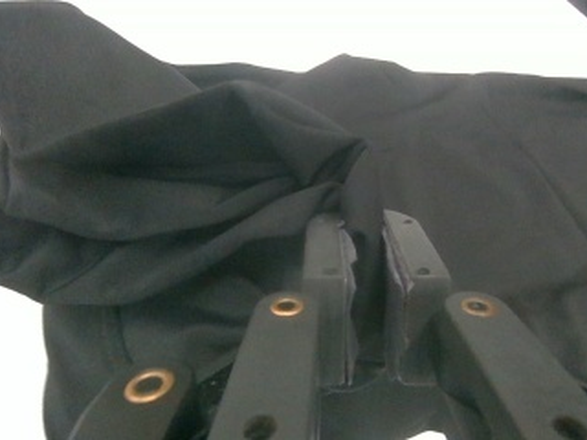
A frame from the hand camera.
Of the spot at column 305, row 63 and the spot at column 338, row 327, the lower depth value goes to the spot at column 338, row 327.
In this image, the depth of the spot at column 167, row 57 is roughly 8.5 inches.
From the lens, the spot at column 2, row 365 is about 5.5 inches away.
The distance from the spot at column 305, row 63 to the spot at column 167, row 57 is 3.1 inches.
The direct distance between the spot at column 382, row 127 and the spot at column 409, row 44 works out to 3.4 inches.
